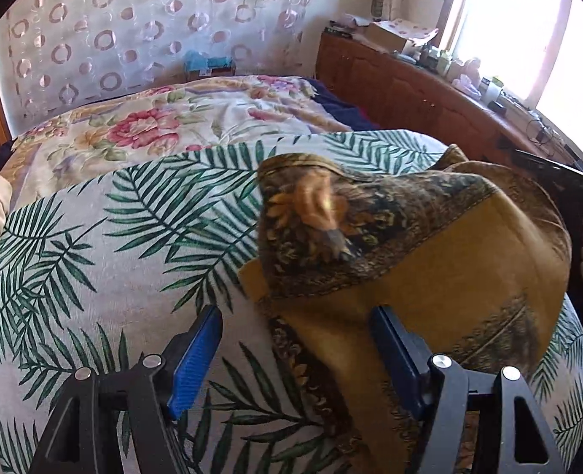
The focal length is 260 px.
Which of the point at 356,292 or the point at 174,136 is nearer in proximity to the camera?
the point at 356,292

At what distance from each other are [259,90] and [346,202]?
3.332 feet

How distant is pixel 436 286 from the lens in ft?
0.338

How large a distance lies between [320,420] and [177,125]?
820 mm

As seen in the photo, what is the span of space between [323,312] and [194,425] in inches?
3.17

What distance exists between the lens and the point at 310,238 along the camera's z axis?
0.355 ft

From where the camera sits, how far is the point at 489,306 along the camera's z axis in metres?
0.091

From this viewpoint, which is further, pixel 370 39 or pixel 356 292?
pixel 370 39

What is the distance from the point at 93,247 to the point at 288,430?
0.518 ft

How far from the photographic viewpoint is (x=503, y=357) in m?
0.077

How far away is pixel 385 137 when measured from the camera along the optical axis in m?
0.278

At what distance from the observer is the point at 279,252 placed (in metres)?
0.113

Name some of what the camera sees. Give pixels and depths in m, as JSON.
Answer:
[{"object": "garment", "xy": [408, 257], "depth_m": 0.109}, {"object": "bed", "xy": [92, 265], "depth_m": 0.128}]

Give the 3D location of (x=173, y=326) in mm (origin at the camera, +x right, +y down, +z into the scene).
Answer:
(-61, 45, 118)

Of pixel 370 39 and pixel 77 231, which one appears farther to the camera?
pixel 370 39

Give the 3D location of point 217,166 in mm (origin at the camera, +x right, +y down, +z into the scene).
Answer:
(-59, -57, 199)

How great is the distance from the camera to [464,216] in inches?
4.41

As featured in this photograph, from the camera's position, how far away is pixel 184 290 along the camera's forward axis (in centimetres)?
13.2
